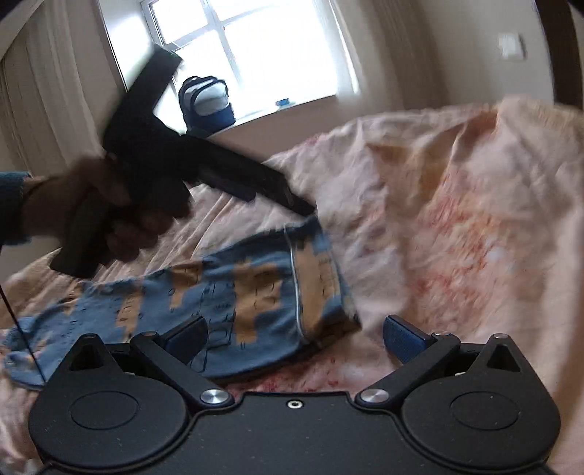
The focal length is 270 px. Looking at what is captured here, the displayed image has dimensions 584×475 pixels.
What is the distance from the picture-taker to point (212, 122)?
4.727 ft

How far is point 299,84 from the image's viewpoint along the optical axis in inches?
67.25

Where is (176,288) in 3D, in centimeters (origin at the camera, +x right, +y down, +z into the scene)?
(-11.9, 3.7, 24.8)

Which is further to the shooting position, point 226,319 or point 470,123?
point 470,123

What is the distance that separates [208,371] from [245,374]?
1.03 inches

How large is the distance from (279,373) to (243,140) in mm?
1470

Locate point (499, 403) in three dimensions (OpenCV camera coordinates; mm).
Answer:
(48, 36, 43)

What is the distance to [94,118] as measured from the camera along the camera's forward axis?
122.9 cm

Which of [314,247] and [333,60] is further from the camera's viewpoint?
[333,60]

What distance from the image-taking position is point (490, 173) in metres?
0.197

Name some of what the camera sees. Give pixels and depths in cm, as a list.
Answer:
- bed [457,226]: 17.3 cm

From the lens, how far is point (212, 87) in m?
1.331

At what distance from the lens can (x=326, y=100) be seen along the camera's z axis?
4.143 ft

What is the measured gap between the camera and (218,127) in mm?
1481

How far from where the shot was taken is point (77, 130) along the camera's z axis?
1169 mm

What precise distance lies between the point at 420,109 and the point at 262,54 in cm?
123.3

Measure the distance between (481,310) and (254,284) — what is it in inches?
6.19

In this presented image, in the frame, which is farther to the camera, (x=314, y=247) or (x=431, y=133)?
(x=431, y=133)
